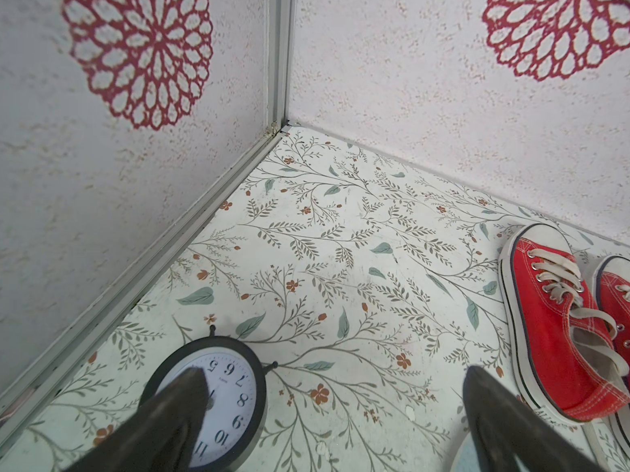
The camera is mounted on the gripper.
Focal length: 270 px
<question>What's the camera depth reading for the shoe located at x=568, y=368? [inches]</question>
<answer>9.7in.</answer>
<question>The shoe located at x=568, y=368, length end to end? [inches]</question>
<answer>8.6in.</answer>
